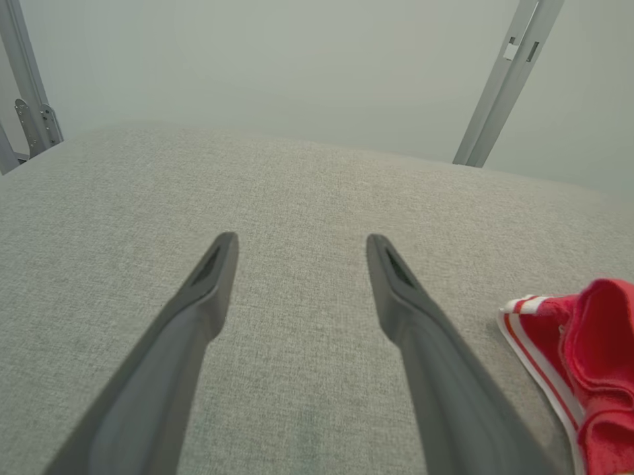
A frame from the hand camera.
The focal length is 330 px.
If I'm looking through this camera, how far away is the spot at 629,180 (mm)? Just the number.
728
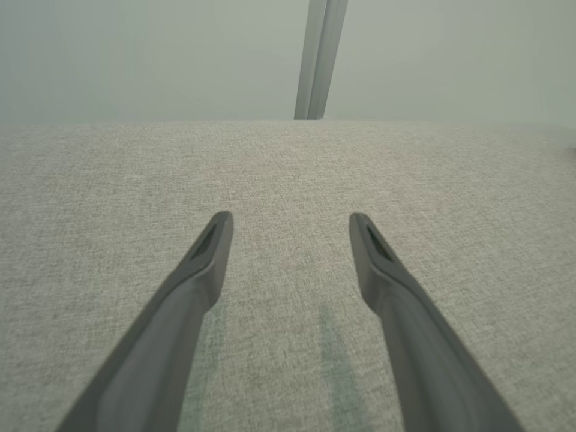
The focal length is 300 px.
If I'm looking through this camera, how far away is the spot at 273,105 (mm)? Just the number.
592
